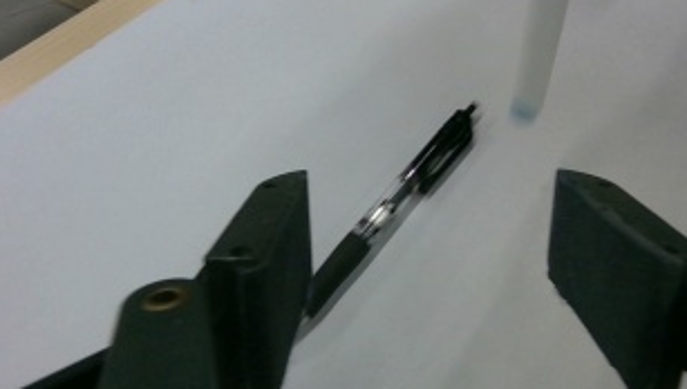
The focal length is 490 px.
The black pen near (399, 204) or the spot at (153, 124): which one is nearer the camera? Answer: black pen near (399, 204)
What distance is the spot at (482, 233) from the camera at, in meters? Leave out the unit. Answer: 0.210
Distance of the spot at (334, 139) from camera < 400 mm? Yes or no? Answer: Yes.
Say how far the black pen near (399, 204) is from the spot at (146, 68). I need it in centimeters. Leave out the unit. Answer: 20.5
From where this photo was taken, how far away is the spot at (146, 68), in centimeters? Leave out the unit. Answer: 32.6
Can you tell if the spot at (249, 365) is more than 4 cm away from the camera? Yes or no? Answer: Yes.
